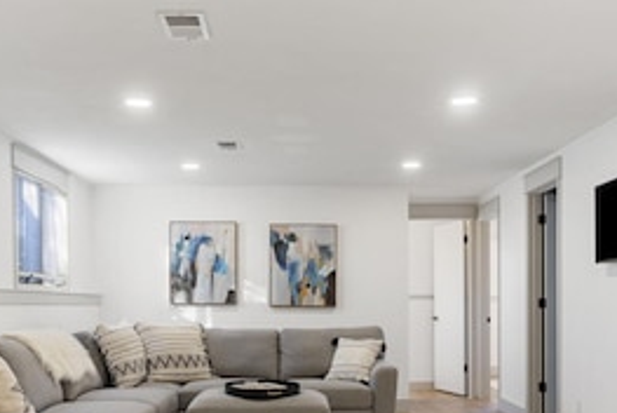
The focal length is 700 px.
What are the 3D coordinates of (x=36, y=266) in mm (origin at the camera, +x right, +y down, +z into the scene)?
(-2148, 488, 5501)

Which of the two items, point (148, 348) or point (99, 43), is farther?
point (148, 348)

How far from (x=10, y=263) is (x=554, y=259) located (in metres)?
4.64

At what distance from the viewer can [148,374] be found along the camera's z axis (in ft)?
18.3

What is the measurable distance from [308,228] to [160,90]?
10.6ft

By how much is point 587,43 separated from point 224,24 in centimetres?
168

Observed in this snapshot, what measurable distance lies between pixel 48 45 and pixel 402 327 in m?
4.62

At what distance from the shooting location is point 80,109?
4.47 meters

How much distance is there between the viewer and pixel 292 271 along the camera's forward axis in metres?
7.02

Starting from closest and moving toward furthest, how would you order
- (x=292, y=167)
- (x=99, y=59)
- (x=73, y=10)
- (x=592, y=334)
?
(x=73, y=10) < (x=99, y=59) < (x=592, y=334) < (x=292, y=167)

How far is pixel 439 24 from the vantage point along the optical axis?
3.17 m

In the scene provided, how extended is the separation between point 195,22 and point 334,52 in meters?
0.71

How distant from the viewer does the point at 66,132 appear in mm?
5064

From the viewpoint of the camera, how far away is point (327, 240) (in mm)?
7092

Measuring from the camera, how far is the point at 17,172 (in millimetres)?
5233

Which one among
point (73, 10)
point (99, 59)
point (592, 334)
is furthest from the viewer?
point (592, 334)

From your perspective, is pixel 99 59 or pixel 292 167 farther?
pixel 292 167

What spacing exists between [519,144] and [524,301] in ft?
5.57

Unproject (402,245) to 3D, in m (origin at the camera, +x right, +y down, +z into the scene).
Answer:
(0.95, 0.42, 7.13)

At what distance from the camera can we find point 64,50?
346 cm

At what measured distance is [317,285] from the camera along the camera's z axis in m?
7.02

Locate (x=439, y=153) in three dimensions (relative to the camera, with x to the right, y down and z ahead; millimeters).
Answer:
(1052, -395, 5764)

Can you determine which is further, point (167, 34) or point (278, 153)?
point (278, 153)
